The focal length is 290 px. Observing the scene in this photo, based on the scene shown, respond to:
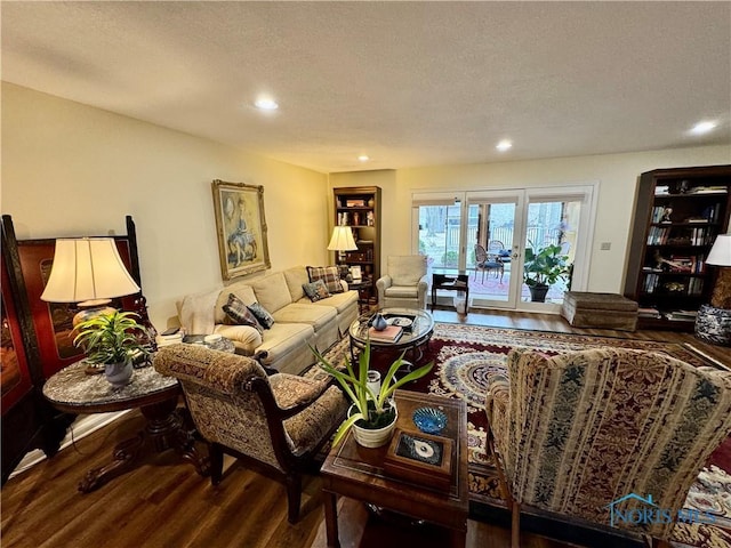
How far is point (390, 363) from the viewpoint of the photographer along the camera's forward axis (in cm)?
267

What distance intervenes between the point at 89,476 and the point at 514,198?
5.41 metres

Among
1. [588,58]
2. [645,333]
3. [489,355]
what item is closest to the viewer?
[588,58]

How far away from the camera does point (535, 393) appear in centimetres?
110

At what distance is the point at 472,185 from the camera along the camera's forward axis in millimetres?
4734

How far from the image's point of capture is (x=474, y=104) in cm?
216

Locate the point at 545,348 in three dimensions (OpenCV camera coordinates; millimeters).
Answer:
(2089, 869, 3381)

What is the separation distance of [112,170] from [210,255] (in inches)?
43.3

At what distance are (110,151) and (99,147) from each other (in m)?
0.07

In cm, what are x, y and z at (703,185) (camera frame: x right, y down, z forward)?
(437, -114, 377)

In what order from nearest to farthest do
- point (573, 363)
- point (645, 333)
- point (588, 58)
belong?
point (573, 363), point (588, 58), point (645, 333)

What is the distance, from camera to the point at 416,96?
201 cm

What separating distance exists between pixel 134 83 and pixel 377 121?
169 cm

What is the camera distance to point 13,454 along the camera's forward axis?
1622 millimetres

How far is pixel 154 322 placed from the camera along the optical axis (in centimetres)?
254

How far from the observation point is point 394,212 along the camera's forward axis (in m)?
5.22

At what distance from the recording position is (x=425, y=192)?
197 inches

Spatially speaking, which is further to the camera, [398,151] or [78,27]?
[398,151]

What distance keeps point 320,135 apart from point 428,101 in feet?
4.04

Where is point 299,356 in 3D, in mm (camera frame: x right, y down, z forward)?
(-634, 800, 2812)

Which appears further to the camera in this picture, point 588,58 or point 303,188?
point 303,188

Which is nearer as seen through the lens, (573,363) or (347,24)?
(573,363)

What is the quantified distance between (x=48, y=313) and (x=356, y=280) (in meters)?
3.58
